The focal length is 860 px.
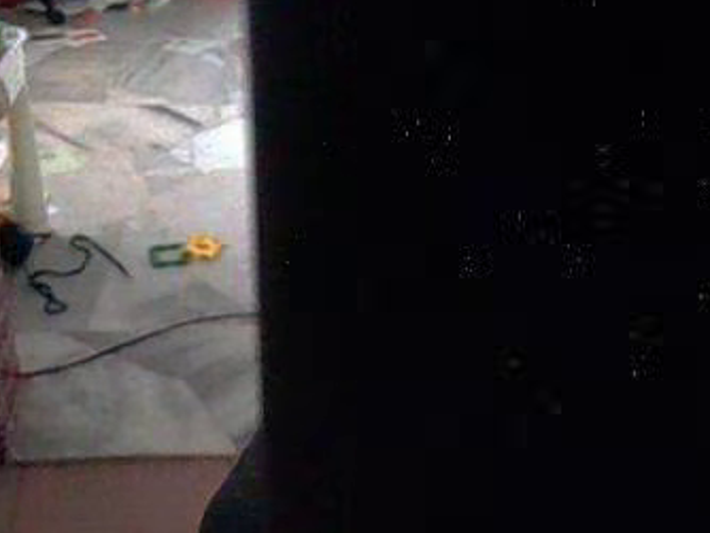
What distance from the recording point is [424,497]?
2.60 inches

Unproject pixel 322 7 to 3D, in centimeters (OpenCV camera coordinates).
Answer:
(-0.2, -1.7, 5.6)

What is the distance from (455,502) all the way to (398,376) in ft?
0.036

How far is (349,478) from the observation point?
6.8cm

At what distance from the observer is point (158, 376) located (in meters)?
1.367

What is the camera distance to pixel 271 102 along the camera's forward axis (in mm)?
62

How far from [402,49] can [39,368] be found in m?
1.407

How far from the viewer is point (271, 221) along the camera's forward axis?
0.217 ft

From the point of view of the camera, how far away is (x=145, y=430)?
1.264m

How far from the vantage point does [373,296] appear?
0.062 meters

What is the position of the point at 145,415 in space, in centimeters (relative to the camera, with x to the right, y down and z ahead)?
(-31.3, 22.3, 129.1)

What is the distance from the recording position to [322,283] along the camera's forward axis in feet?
0.211

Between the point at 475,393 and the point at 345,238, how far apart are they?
1.5 centimetres

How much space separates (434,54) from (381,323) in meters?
0.020

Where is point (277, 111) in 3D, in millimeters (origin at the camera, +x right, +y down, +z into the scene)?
(-6, -11, 62)

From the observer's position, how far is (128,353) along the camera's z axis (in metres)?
1.413

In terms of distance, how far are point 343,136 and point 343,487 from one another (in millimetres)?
28

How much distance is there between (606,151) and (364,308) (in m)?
0.020
